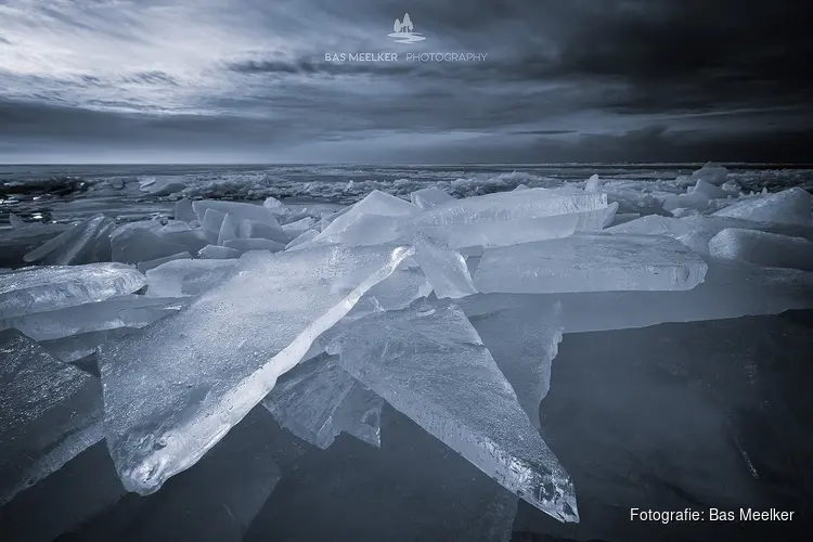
What distance separates the jagged ice shard at (x=224, y=355) from the camera in millimeters? Format: JSON
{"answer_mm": 1014}
